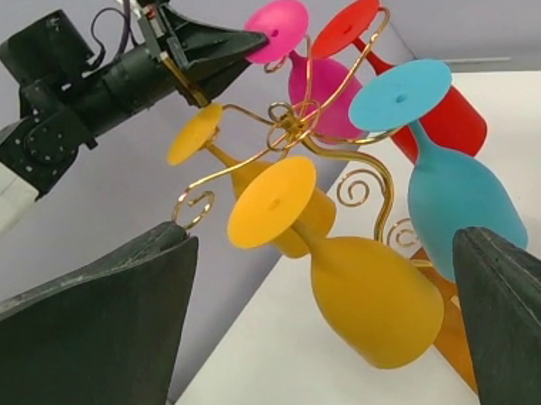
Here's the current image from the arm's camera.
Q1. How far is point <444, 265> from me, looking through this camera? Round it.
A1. Estimated at 43 centimeters.

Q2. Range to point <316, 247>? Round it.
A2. Roughly 39 centimeters.

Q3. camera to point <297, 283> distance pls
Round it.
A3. The camera is 86 centimeters from point <297, 283>.

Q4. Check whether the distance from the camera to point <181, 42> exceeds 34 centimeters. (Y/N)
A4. Y

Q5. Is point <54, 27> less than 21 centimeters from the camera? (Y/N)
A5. N

